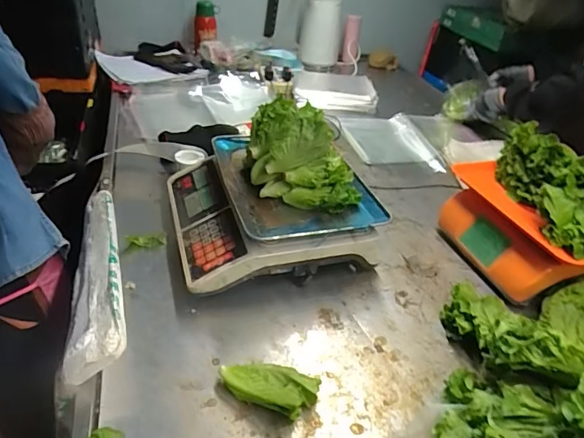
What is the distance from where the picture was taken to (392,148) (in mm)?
1158

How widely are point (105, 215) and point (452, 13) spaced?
5.218ft

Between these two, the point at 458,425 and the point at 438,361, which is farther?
the point at 438,361

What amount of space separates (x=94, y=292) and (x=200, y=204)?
25.4 cm

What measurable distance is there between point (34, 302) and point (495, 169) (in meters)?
0.825

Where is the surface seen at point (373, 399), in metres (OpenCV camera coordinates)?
(0.104, 0.229, 0.544)

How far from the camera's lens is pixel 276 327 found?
2.065 ft

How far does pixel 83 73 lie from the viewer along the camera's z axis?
3.896 ft

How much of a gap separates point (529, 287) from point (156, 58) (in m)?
1.305

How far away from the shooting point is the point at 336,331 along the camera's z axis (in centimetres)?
62.4

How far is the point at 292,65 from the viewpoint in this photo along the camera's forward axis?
4.569 ft

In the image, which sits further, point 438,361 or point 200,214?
point 200,214

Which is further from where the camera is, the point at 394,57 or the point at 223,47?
the point at 394,57

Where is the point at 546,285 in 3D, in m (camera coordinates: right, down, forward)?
(0.397, 0.103, 0.668)

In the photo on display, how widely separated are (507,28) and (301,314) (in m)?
1.455

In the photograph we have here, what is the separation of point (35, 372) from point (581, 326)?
84.7 cm

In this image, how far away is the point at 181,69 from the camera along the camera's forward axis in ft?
4.565

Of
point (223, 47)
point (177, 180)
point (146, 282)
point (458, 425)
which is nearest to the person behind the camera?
point (458, 425)

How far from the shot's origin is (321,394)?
53.9cm

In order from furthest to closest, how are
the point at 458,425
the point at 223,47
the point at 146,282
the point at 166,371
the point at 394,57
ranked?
the point at 394,57 → the point at 223,47 → the point at 146,282 → the point at 166,371 → the point at 458,425

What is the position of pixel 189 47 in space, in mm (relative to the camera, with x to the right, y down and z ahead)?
(-367, -612, 1535)

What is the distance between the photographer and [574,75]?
3.108 ft

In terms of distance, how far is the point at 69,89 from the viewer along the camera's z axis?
3.969 feet
